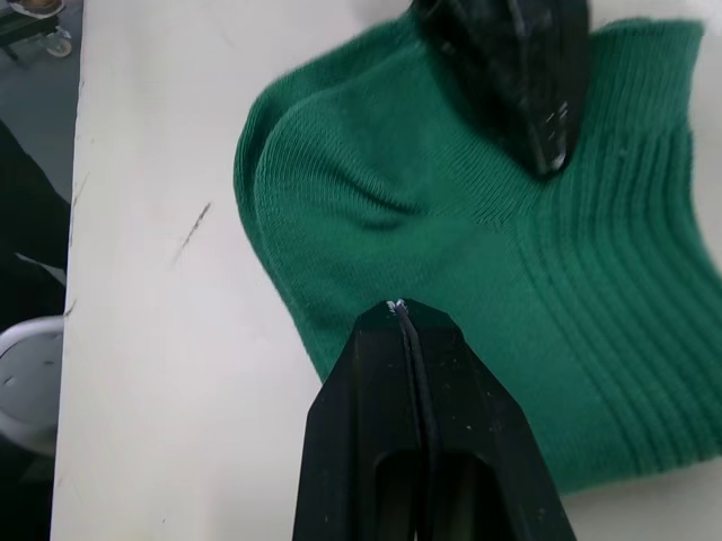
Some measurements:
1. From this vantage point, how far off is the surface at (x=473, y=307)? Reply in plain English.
The surface at (x=473, y=307) has a depth from the camera of 4.0 in.
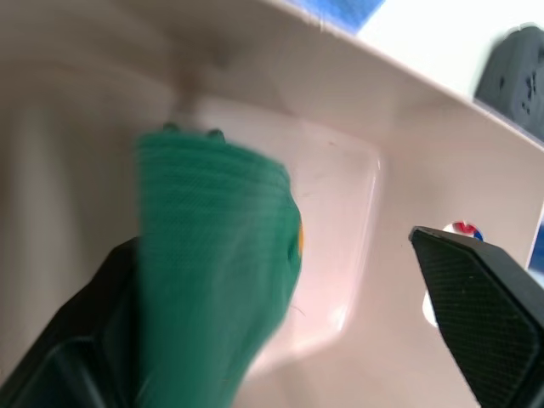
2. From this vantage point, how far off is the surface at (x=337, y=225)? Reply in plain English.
The surface at (x=337, y=225) has a depth from the camera of 8.8 in.
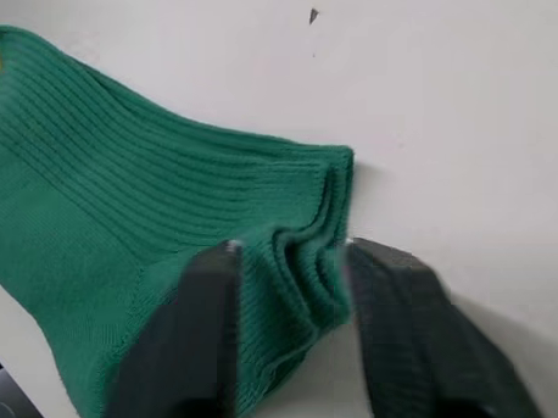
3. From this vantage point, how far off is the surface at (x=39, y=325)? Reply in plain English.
The surface at (x=39, y=325) has a depth from the camera of 5.9 in.
